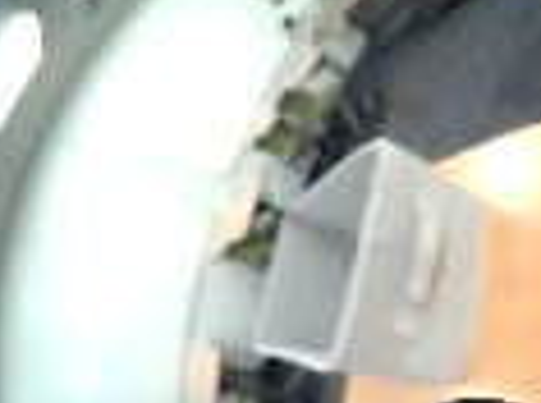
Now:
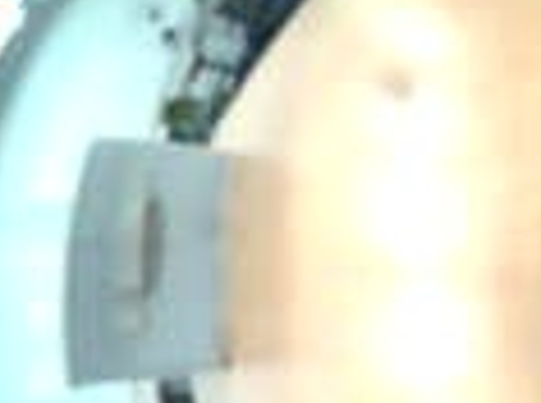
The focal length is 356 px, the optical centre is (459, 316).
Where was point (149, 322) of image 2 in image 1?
[425, 335]
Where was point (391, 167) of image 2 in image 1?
out of view
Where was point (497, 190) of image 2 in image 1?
out of view
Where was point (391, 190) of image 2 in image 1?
out of view
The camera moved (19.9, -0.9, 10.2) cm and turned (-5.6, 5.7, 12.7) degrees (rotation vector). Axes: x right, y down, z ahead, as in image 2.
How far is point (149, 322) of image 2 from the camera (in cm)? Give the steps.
In image 1: (425, 335)
Lens distortion: too large to triangulate
Depth ≈ 24.2 cm
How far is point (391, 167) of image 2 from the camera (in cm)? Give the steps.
In image 1: out of view, so can't triangulate
Depth ≈ 15.6 cm
